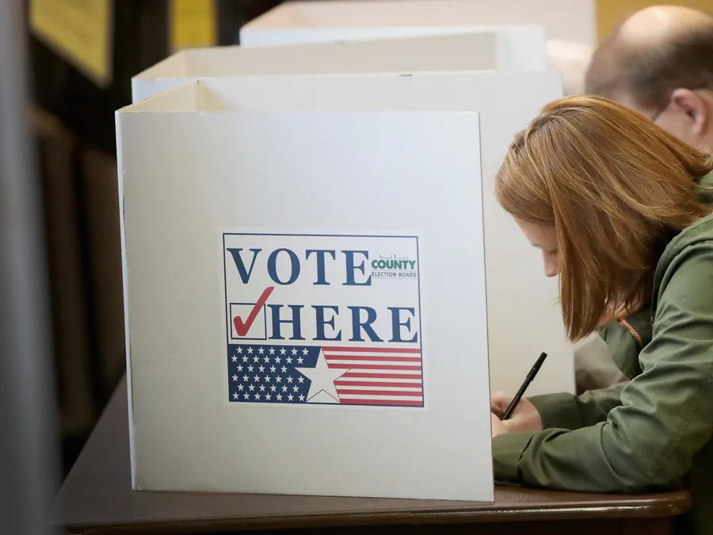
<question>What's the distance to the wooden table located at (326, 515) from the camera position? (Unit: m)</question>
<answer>1.947 m</answer>
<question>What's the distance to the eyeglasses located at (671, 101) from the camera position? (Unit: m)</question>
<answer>2.733 m</answer>
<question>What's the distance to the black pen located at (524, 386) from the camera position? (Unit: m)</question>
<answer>2.244 m</answer>
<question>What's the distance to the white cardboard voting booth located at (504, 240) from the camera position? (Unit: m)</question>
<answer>2.329 m</answer>
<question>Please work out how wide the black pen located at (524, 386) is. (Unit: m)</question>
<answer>0.009 m</answer>
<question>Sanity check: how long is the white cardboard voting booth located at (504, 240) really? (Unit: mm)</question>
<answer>552 mm</answer>
